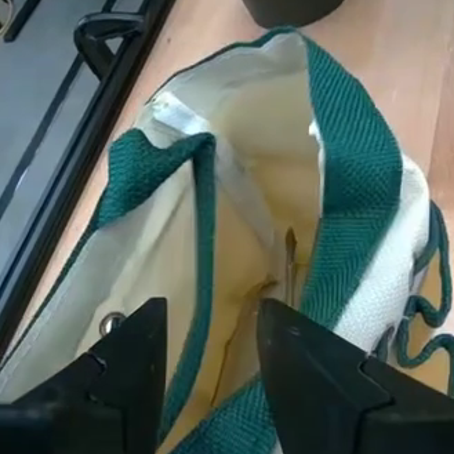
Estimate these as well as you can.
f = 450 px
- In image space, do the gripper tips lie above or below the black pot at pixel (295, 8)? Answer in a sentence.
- In the image, the gripper tips are below the black pot at pixel (295, 8).
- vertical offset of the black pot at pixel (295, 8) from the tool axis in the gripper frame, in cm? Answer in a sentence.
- The up/down move of the end effector in its own frame that lines it up with the black pot at pixel (295, 8) is 10.4 cm up.
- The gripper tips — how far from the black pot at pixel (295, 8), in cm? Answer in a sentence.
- The black pot sits 30.4 cm from the gripper's fingertips.
